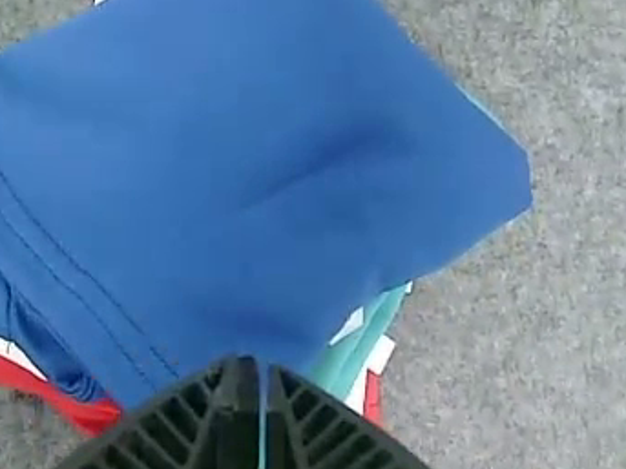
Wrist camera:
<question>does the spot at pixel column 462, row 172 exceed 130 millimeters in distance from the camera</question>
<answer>Yes</answer>
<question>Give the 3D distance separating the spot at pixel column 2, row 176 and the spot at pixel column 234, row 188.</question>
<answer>Around 70 millimeters, point to point.</answer>
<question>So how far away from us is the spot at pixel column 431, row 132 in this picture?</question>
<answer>Depth: 276 millimeters.</answer>
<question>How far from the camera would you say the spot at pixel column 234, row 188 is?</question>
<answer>Its depth is about 262 millimeters.</answer>
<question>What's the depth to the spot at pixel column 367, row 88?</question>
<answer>The depth is 280 millimeters.</answer>
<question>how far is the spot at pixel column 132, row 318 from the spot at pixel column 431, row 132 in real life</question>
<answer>Best guess: 116 millimeters.</answer>
